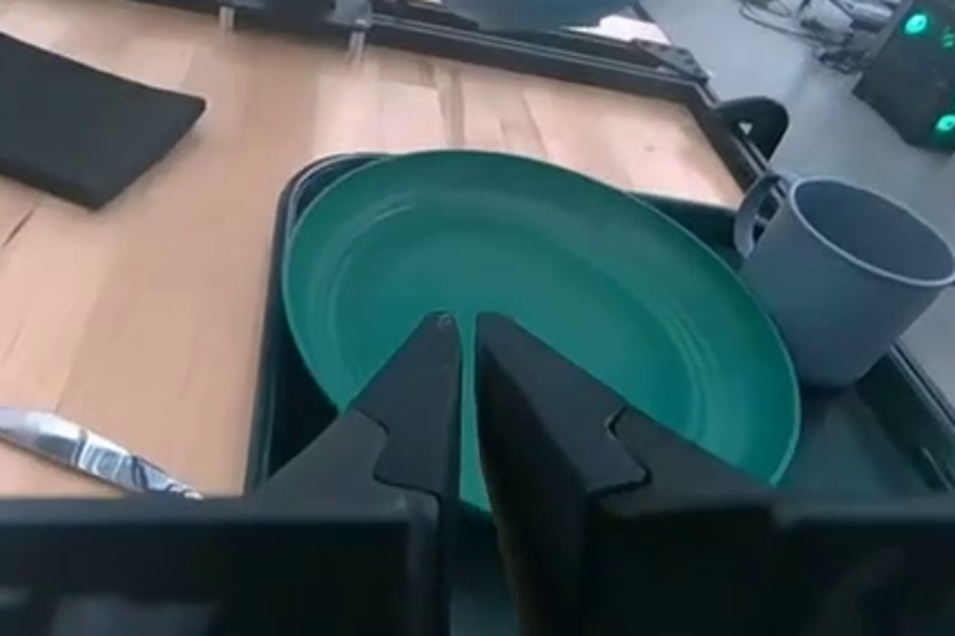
Any idea how wide the grey mug is, in cm?
Answer:
Close to 11.7 cm.
How far back from the lens is the grey mug, in cm?
Answer:
It's about 34.6 cm away.
